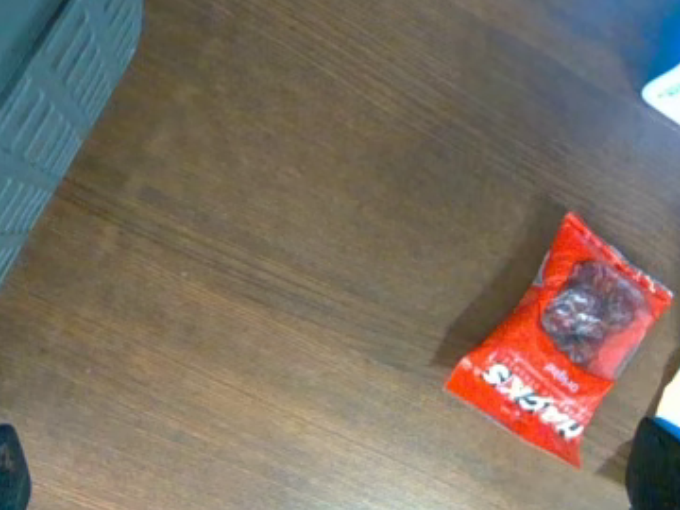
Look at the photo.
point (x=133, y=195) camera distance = 42.3cm.
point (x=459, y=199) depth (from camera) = 47.5cm.
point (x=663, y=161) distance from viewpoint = 51.5cm.
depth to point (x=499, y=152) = 48.3cm.
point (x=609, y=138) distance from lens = 50.4cm.
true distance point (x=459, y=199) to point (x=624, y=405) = 21.8cm.
